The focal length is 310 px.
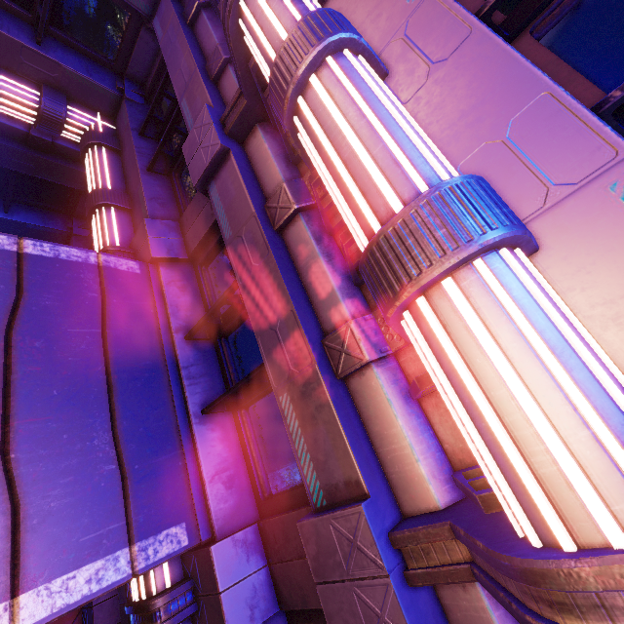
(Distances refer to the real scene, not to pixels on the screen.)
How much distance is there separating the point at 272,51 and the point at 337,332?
8.12ft

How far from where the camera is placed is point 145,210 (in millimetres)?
5762

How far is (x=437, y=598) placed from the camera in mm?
2246

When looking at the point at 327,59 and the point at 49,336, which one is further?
the point at 49,336

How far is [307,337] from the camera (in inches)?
114

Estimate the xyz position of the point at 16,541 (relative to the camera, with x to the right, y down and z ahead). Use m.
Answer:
(-2.50, 1.94, 2.63)

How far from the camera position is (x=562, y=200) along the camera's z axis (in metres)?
1.71

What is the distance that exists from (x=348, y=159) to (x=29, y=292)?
4033mm

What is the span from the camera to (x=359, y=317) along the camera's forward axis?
2840 millimetres

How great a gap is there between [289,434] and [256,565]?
6.14ft

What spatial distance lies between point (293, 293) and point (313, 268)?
1.19ft

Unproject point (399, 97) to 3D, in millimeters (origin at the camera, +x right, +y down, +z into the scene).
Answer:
(678, -1664, 2426)

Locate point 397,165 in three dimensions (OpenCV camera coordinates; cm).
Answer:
(49, -84, 179)

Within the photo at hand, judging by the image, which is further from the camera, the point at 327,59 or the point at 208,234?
the point at 208,234

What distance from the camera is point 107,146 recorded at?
6832 millimetres

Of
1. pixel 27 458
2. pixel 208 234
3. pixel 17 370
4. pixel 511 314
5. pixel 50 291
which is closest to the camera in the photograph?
pixel 511 314

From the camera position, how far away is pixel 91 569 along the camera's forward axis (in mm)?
2824

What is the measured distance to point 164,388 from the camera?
13.9ft

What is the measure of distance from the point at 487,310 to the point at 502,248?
33cm

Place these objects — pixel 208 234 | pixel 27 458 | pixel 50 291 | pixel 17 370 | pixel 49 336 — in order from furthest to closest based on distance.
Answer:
pixel 208 234
pixel 50 291
pixel 49 336
pixel 17 370
pixel 27 458

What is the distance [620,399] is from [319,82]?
2.48 metres

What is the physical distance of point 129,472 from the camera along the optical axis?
3.42 meters

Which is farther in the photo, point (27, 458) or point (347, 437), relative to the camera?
point (27, 458)
